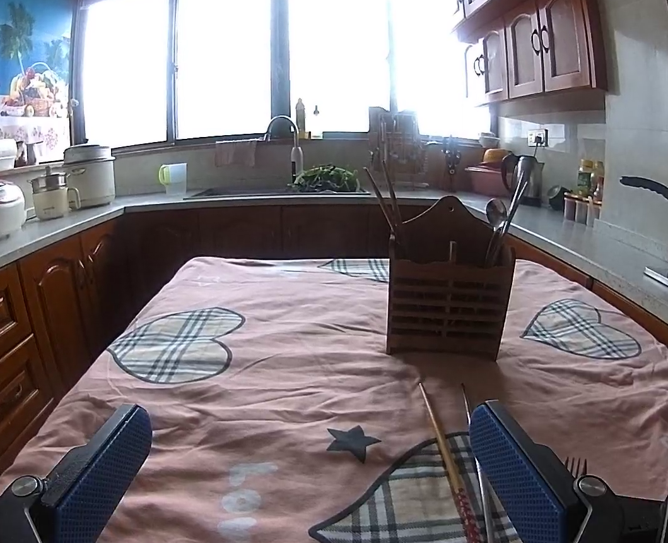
Prompt: What's the length of the vector from the wooden chopstick at (x=453, y=478) to the spot at pixel (x=561, y=170)?
Response: approx 1708 mm

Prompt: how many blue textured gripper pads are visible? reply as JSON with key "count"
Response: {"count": 2}

Prompt: Estimate the distance from the camera to the wooden utensil holder at (x=446, y=295).
Response: The wooden utensil holder at (x=446, y=295) sits about 432 mm away.

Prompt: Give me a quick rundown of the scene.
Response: It's a kitchen with wooden cabinets, a counter running around the edges and bright windows at the back. In front is a surface covered by a pink cloth, with a wooden utensil holder standing on it and some loose utensils nearby. Leafy greens sit by the sink, and pots and a kettle are on the counter.

Prompt: Tell me if the pink cloth at (x=263, y=384) is beyond 590 mm from the camera. Write 1 for yes and 0 for no.
Response: 0

Prompt: Distance, the pink cloth at (x=263, y=384) to the wooden utensil holder at (x=446, y=295)?
Response: The distance is about 224 mm.

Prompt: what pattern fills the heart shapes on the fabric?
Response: plaid check

